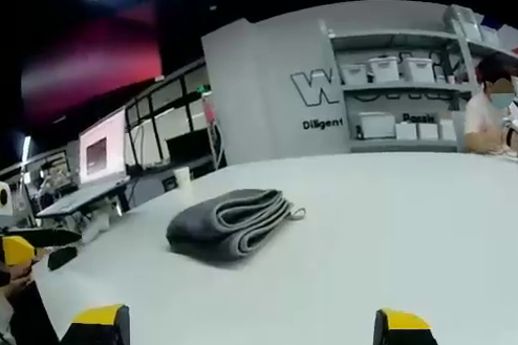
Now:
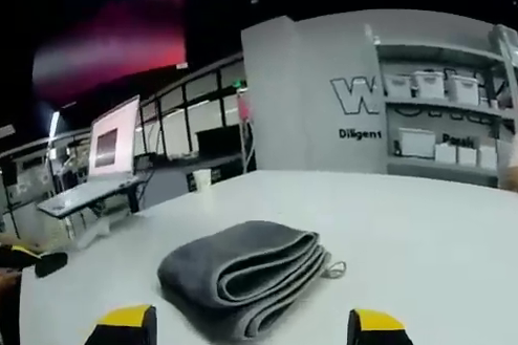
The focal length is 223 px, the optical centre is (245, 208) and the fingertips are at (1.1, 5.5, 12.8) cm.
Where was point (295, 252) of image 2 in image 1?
[265, 201]
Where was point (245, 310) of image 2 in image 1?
[235, 234]
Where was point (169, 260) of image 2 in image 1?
[176, 220]
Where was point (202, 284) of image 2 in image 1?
[204, 223]
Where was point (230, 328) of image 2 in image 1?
[226, 247]
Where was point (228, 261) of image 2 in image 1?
[220, 203]
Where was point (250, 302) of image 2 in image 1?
[238, 229]
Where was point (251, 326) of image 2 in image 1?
[241, 243]
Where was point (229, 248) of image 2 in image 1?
[219, 199]
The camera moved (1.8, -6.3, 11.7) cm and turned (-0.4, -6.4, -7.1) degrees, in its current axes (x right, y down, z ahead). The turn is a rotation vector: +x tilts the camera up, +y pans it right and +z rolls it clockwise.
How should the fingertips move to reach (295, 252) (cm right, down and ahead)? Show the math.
Match in image 1: (265, 201)
Lens distortion: small
Corrected for the turn = (265, 201) rotated by (0.4, 6.4, 7.1) degrees = (291, 203)
Shift in y = 203 - 252 = -49 px
Pixels from centre = 203 - 208 = -5 px
Depth = (focal length · move down - pixels from centre · move ahead) / shift = (223 · (-6.3) - (-5) · 11.7) / (-49) = (-1404.9 - (-58.5)) / (-49) = -1346.4 / (-49) = 27.5 cm
Right of the camera ≈ 6.3 cm
Down from the camera ≈ 5.6 cm
Offset = (right, down, depth) - fingertips = (6.3, 5.6, 27.5) - (1.1, 5.5, 12.8) = (5.2, 0.1, 14.7) cm
If I closed now, would that point be between the fingertips? no
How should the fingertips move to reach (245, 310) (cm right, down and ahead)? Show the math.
Match in image 1: (235, 234)
Lens distortion: too large to triangulate
Estimated depth ≈ 19.3 cm
Right of the camera ≈ 0.0 cm
Down from the camera ≈ 9.6 cm
Offset = (right, down, depth) - fingertips = (0.0, 9.6, 19.3) - (1.1, 5.5, 12.8) = (-1.1, 4.1, 6.5) cm
If I closed now, would that point be between the fingertips? no
